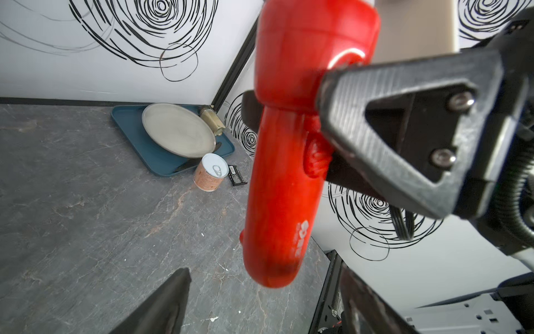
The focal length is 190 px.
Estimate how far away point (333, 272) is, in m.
0.618
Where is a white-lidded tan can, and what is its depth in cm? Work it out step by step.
Pixel: (212, 168)
Edges: (200, 188), (221, 157)
Apparent size = √((221 − 200)² + (188 − 157)²) = 37 px
Actual size ≈ 9.5 cm
Distance from the camera = focal length × actual size / apparent size = 190 × 9.5 / 37 = 48.8 cm
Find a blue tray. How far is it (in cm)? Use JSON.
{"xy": [162, 161], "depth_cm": 46.2}
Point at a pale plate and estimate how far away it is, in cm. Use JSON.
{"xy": [175, 128], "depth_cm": 54.6}
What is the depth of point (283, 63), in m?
0.062
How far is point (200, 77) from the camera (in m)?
0.656
